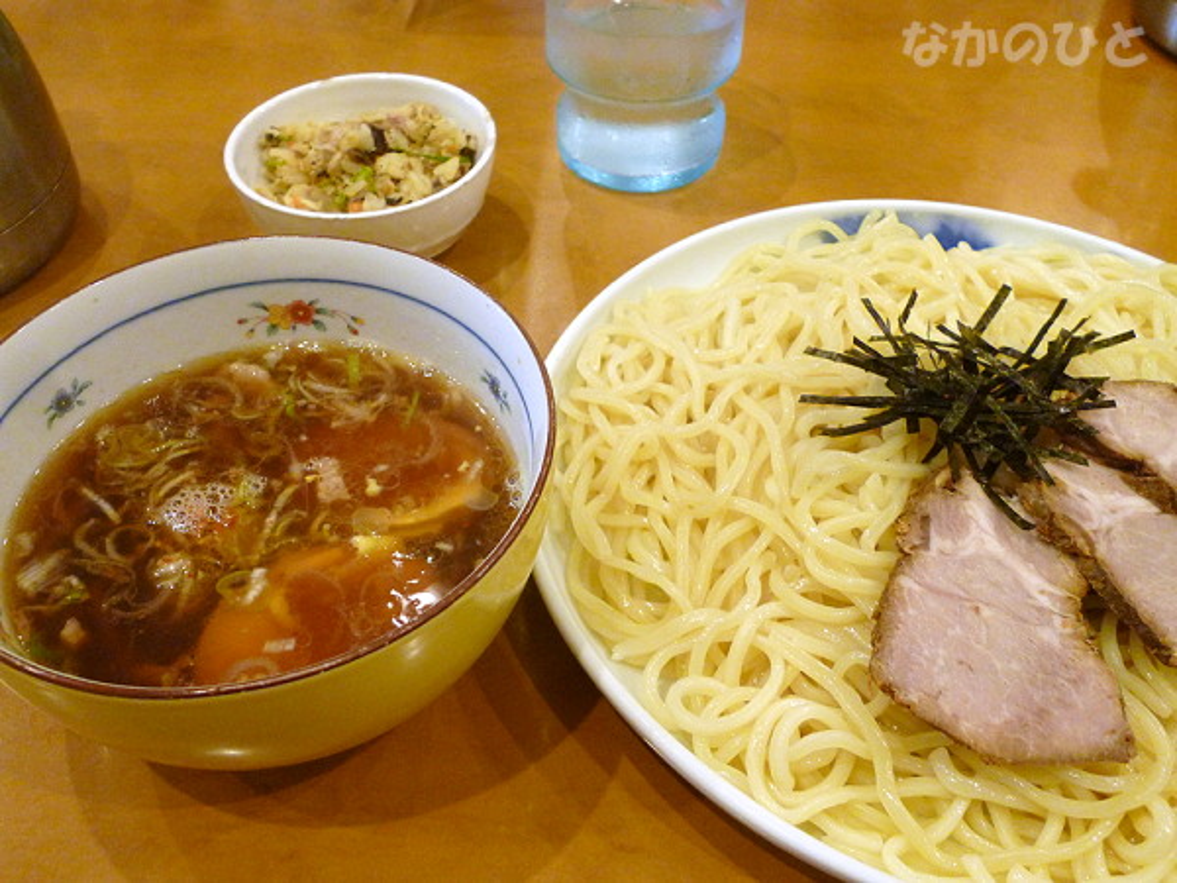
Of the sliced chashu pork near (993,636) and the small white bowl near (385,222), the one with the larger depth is the small white bowl.
